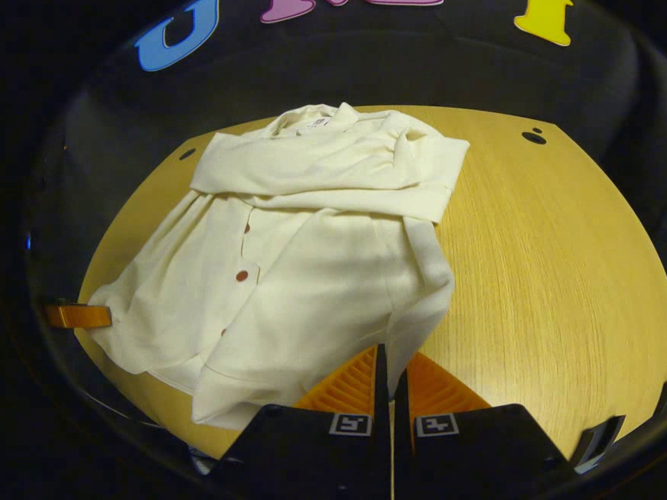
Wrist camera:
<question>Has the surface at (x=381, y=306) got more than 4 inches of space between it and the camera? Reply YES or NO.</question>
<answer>YES</answer>
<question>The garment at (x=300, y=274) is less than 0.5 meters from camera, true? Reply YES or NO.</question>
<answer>YES</answer>
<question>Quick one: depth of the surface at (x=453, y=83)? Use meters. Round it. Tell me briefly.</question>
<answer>Measured from the camera, the surface at (x=453, y=83) is 0.38 meters away.</answer>
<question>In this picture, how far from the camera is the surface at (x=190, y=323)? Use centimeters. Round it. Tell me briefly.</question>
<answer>From where the picture was taken, the surface at (x=190, y=323) is about 24 centimeters away.</answer>
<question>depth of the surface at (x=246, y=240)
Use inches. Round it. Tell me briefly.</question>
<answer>From the lens, the surface at (x=246, y=240) is about 11 inches away.</answer>
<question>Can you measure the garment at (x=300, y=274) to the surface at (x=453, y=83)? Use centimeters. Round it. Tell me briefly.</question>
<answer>The estimated distance from the surface at (x=453, y=83) to the garment at (x=300, y=274) is 56 centimeters.</answer>
